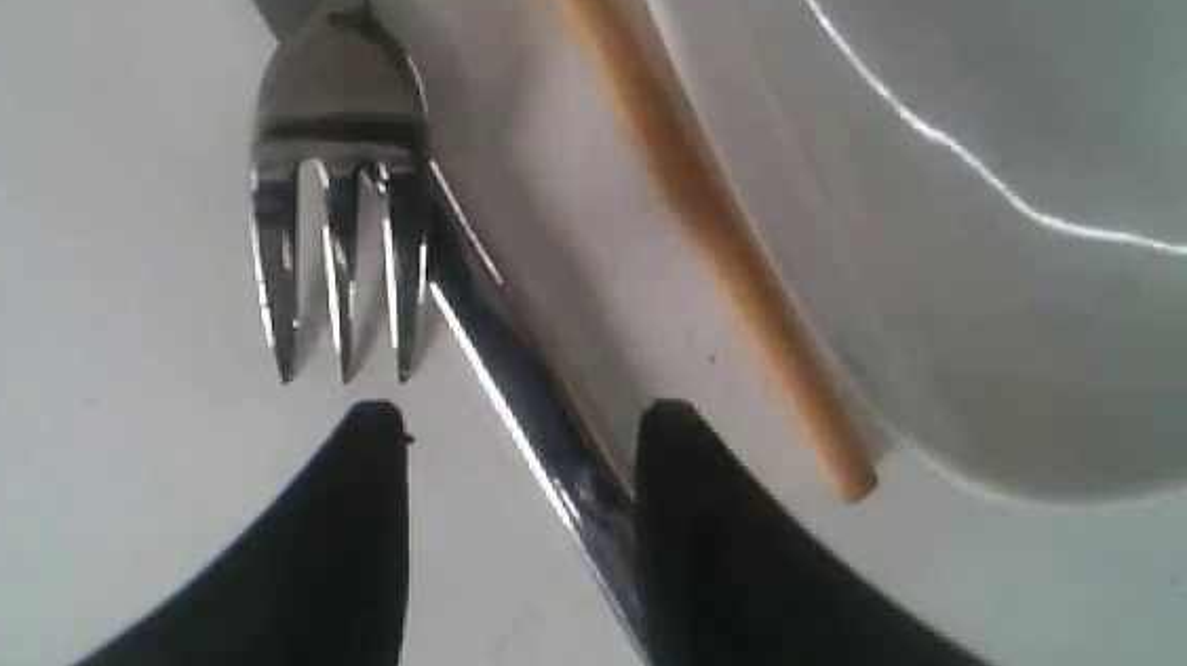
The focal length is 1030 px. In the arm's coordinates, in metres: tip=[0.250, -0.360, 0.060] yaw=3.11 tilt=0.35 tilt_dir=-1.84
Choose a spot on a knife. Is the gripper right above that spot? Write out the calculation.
Knife: at (509, 342)
Where the gripper would land: (502, 417)
Error right in the picture ~ 0.001 m
Error up in the picture ~ 0.011 m
Picture right, in the arm's axes = (cos(yaw), sin(yaw)) = (cos(3.11), sin(3.11)) = (-1.000, 0.032)
Picture up, in the arm's axes = (-sin(yaw), cos(yaw)) = (-0.032, -1.000)
Move = error right * picture right + error up * picture up = 0.001 * (-1.000, 0.032) + 0.011 * (-0.032, -1.000) = (-0.001, -0.011) m
Goal = tip + move = (0.250, -0.360) + (-0.001, -0.011) = (0.249, -0.371) m
Distance to move = sqrt((-0.001)**2 + (-0.011)**2) = 0.011 m
Lined up (within 0.02 m)? 0.011 < 0.02, so yes
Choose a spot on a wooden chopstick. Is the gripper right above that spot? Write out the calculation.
Wooden chopstick: at (650, 110)
Where the gripper would land: (502, 417)
Error right in the picture ~ 0.022 m
Error up in the picture ~ 0.045 m
Picture right, in the arm's axes = (cos(yaw), sin(yaw)) = (cos(3.11), sin(3.11)) = (-1.000, 0.032)
Picture up, in the arm's axes = (-sin(yaw), cos(yaw)) = (-0.032, -1.000)
Move = error right * picture right + error up * picture up = 0.022 * (-1.000, 0.032) + 0.045 * (-0.032, -1.000) = (-0.023, -0.044) m
Goal = tip + move = (0.250, -0.360) + (-0.023, -0.044) = (0.227, -0.404) m
Distance to move = sqrt((-0.023)**2 + (-0.044)**2) = 0.050 m
Lined up (within 0.02 m)? 0.050 >= 0.02, so no
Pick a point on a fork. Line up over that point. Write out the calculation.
Fork: at (340, 144)
Where the gripper would land: (502, 417)
Error right in the picture ~ -0.022 m
Error up in the picture ~ 0.039 m
Picture right, in the arm's axes = (cos(yaw), sin(yaw)) = (cos(3.11), sin(3.11)) = (-1.000, 0.032)
Picture up, in the arm's axes = (-sin(yaw), cos(yaw)) = (-0.032, -1.000)
Move = error right * picture right + error up * picture up = -0.022 * (-1.000, 0.032) + 0.039 * (-0.032, -1.000) = (0.021, -0.040) m
Goal = tip + move = (0.250, -0.360) + (0.021, -0.040) = (0.271, -0.400) m
Distance to move = sqrt(0.021**2 + (-0.040)**2) = 0.045 m
Lined up to begin with (within 0.02 m)? 0.045 >= 0.02, so no
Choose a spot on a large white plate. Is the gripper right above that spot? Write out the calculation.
Large white plate: at (935, 36)
Where the gripper would land: (502, 417)
Error right in the picture ~ 0.064 m
Error up in the picture ~ 0.055 m
Picture right, in the arm's axes = (cos(yaw), sin(yaw)) = (cos(3.11), sin(3.11)) = (-1.000, 0.032)
Picture up, in the arm's axes = (-sin(yaw), cos(yaw)) = (-0.032, -1.000)
Move = error right * picture right + error up * picture up = 0.064 * (-1.000, 0.032) + 0.055 * (-0.032, -1.000) = (-0.066, -0.053) m
Goal = tip + move = (0.250, -0.360) + (-0.066, -0.053) = (0.184, -0.413) m
Distance to move = sqrt((-0.066)**2 + (-0.053)**2) = 0.085 m
Lined up (within 0.02 m)? 0.085 >= 0.02, so no
